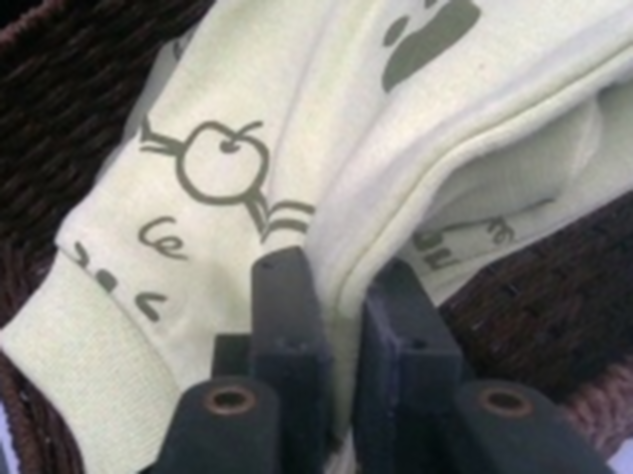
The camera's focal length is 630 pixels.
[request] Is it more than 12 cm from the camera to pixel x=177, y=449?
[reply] No
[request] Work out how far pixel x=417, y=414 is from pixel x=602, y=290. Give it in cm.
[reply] 19.4
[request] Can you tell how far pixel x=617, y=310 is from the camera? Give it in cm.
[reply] 24.1
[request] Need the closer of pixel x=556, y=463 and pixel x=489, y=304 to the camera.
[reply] pixel x=556, y=463
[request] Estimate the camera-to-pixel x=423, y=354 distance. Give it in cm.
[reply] 7.7
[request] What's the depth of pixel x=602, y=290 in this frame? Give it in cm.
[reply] 24.7
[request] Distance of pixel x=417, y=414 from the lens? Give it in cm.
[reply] 7.8
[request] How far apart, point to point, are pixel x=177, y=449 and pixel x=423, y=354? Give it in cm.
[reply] 3.2
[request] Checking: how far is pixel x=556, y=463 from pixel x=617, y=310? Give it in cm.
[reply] 19.9
